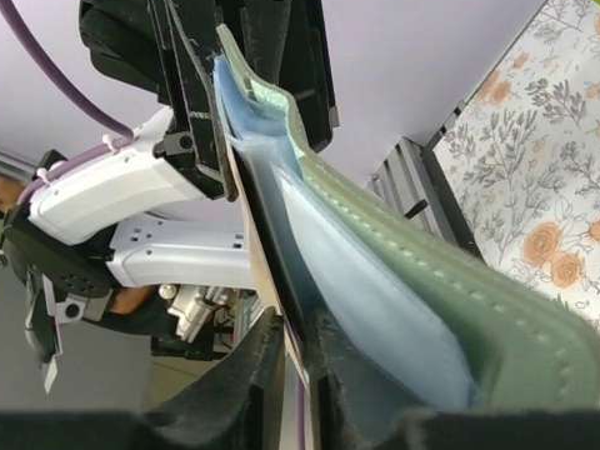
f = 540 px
**Question:** The surface at <490, 244> is how far from the camera? Tell me briefly.
**Answer:** 51.2 centimeters, roughly.

**Question:** The surface at <228, 50> is how far from the camera? Tell me briefly.
**Answer:** 14.8 centimeters, roughly.

**Question:** The surface at <514, 209> is how far from the camera? Tell me briefly.
**Answer:** 50.3 centimeters, roughly.

**Question:** The surface at <20, 108> is how far from the camera? Tell me briefly.
**Answer:** 74.0 centimeters, roughly.

